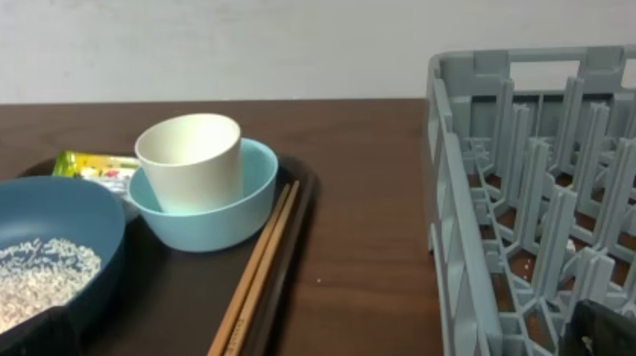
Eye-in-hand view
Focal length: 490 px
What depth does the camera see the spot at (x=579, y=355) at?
8.9cm

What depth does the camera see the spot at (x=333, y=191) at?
44.6cm

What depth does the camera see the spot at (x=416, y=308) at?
32.1cm

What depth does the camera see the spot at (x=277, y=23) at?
59.2cm

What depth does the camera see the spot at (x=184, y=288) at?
34.8cm

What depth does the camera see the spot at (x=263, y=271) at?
35.0cm

